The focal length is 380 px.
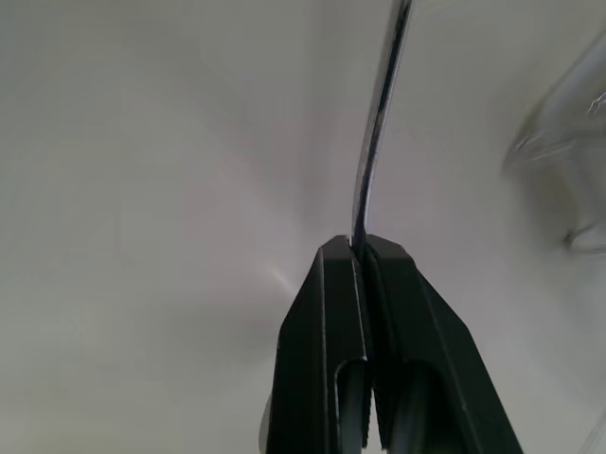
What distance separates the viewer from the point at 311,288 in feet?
0.232

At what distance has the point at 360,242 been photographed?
8.5cm

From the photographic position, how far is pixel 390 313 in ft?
0.212

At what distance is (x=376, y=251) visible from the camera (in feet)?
0.258

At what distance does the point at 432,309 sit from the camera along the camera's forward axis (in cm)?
6.6

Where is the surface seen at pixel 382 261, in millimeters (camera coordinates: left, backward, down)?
(-17, -75, 7)

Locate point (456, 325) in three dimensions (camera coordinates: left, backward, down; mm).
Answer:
(-27, -64, 17)

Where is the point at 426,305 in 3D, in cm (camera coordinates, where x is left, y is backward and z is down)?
(-2.3, -6.6, 1.4)

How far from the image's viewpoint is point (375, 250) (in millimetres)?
79

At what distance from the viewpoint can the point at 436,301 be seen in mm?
68

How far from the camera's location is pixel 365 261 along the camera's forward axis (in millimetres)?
80

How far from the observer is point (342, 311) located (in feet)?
0.215
